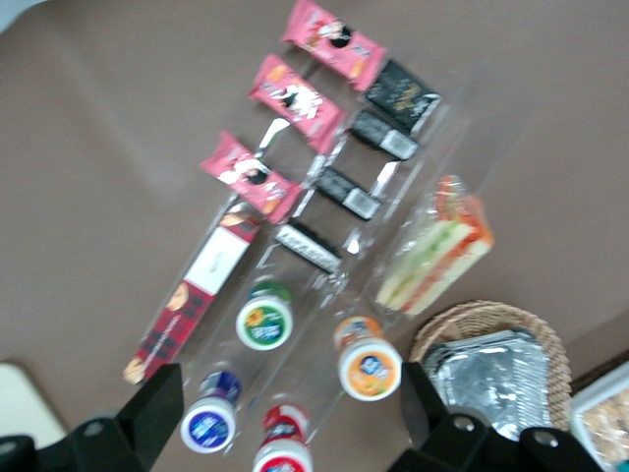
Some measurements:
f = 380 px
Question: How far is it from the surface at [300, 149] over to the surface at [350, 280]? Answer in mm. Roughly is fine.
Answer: 201mm.

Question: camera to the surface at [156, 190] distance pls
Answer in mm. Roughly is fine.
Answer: 529mm.

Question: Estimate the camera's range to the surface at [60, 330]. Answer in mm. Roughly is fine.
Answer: 551mm.

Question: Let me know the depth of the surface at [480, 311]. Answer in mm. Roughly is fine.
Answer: 512mm.

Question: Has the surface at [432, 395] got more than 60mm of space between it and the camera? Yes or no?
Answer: Yes.

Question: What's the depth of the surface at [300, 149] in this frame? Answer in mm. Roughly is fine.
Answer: 531mm.

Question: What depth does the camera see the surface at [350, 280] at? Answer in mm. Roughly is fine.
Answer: 556mm.

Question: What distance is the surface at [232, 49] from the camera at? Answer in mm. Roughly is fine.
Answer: 508mm.

